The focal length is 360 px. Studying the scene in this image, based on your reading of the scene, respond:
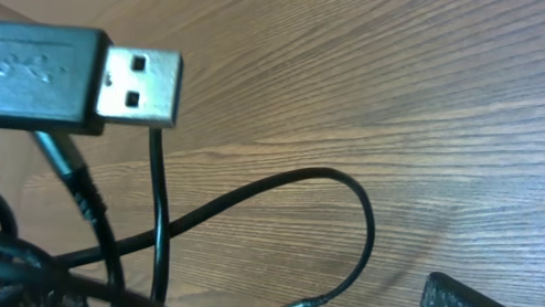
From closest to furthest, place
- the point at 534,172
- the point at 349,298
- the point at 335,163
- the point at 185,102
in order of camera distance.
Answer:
the point at 534,172 → the point at 349,298 → the point at 335,163 → the point at 185,102

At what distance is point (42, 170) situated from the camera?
78.6 cm

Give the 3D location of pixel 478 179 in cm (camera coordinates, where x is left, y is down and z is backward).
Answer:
(-14.2, 1.8, -25.6)

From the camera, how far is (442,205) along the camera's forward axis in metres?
0.265

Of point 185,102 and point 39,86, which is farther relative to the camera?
point 185,102

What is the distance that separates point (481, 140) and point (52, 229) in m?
0.728

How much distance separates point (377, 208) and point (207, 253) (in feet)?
0.655

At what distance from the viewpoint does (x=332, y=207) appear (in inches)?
12.54

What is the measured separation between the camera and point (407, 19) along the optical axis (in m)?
0.321

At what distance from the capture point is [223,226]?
393mm

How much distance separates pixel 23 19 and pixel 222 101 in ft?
2.454

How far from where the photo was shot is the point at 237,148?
1.347 ft

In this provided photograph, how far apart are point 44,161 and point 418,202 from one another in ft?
2.687

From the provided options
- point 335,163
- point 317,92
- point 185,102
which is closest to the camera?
point 335,163

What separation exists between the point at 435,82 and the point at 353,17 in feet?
0.370

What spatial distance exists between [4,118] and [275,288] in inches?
11.13

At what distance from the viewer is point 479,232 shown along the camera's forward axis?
9.73 inches

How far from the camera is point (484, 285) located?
23.8 cm

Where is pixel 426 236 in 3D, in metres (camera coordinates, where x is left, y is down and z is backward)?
(-0.112, 0.061, -0.267)

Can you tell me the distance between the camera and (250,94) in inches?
16.50

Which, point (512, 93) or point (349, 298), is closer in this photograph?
point (512, 93)

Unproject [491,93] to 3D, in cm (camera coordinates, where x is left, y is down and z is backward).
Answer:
(-15.6, -4.3, -26.5)

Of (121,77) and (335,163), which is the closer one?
(121,77)
